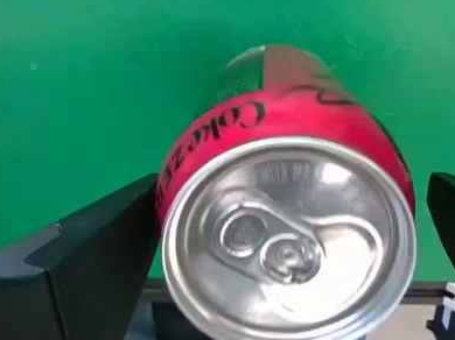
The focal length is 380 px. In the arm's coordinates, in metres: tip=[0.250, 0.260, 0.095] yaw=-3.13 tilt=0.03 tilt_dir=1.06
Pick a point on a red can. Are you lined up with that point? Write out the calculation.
Red can: pixel (285, 225)
Spot straight below the gripper: (308, 195)
Error right in the picture ≈ -0.008 m
Error up in the picture ≈ 0.009 m (measured in the arm's xy plane; from this camera angle, the point appears below the landing spot)
Picture right, in the arm's axes = (cos(yaw), sin(yaw)) = (cos(-3.13), sin(-3.13)) = (-1.000, -0.012)
Picture up, in the arm's axes = (-sin(yaw), cos(yaw)) = (0.012, -1.000)
Move = error right × picture right + error up × picture up = -0.008 × (-1.000, -0.012) + 0.009 × (0.012, -1.000) = (0.008, -0.009) m
Target = tip + move = (0.250, 0.260) + (0.008, -0.009) = (0.258, 0.251) m
Length of the move = √(0.008² + (-0.009)²) = 0.012 m
Lined up (within 0.02 m)? 0.012 < 0.02, so yes
